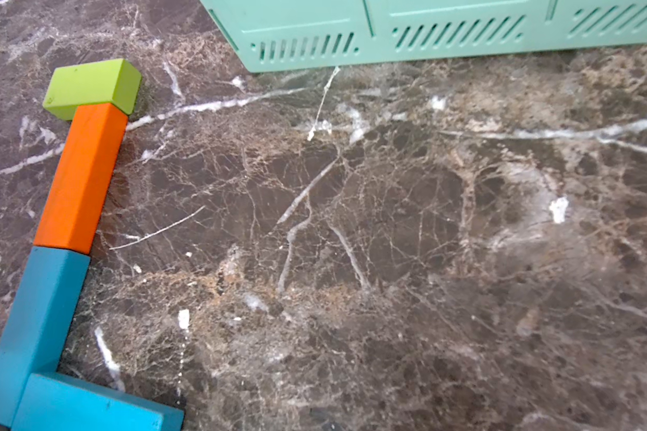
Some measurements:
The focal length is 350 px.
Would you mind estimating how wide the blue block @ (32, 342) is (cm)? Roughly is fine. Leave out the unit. 3
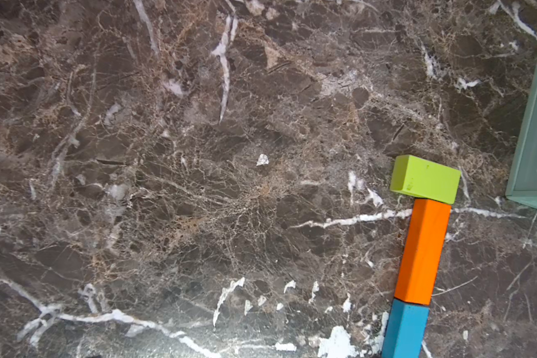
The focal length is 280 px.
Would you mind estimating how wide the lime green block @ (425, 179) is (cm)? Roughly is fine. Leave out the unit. 3
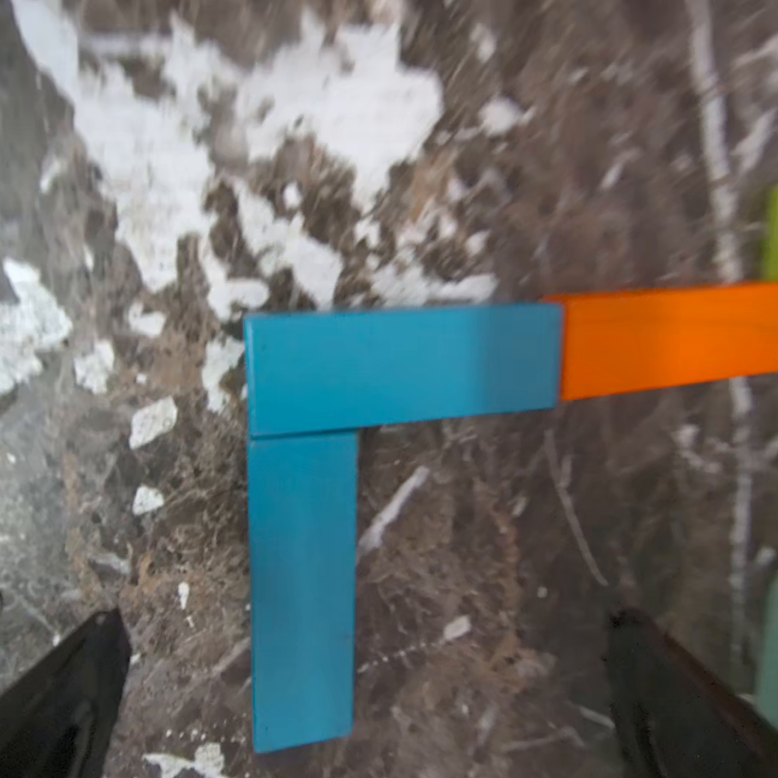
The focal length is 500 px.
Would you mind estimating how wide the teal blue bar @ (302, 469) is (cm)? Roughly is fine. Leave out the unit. 3
